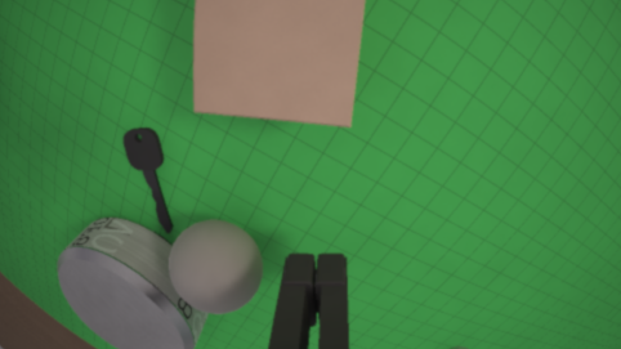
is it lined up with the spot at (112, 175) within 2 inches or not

No

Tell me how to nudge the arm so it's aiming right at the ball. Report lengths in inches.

Correction is 1.4 inches left and 0.4 inches up.

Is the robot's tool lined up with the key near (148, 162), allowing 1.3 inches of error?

No

